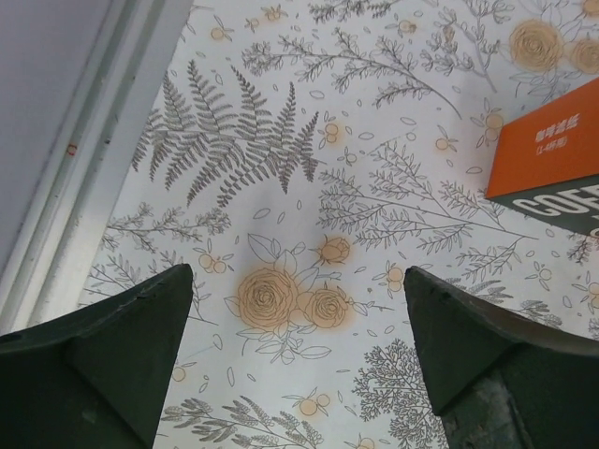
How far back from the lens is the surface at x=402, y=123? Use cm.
25.7

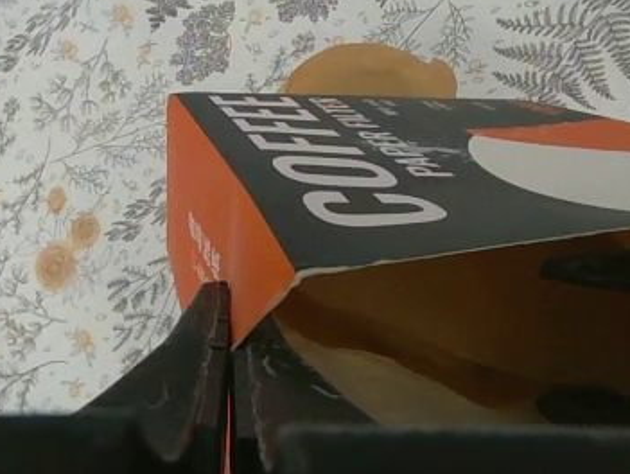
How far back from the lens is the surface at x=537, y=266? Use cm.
15.1

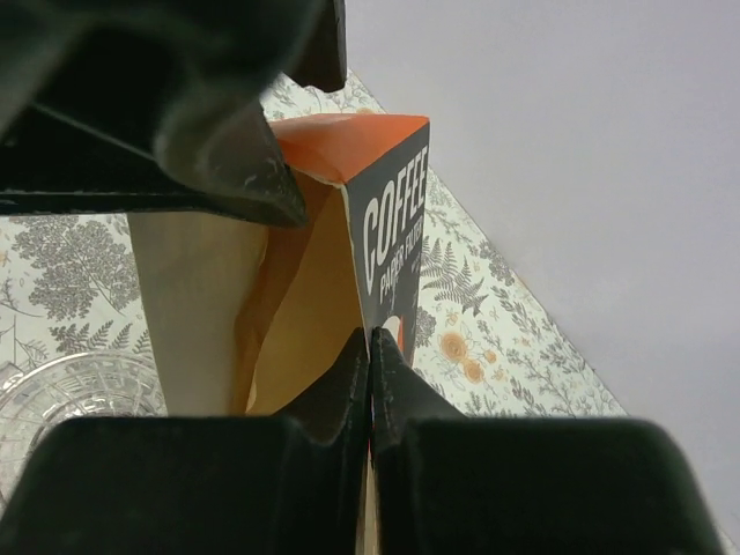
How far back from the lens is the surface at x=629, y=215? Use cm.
54.2

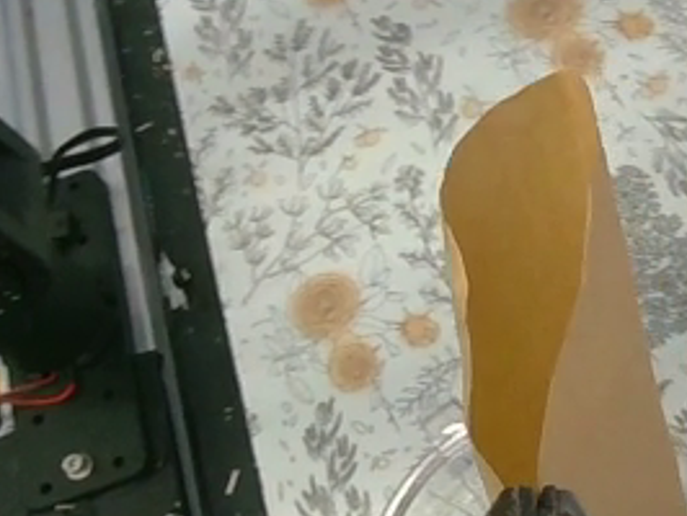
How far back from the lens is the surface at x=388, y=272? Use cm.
55.9

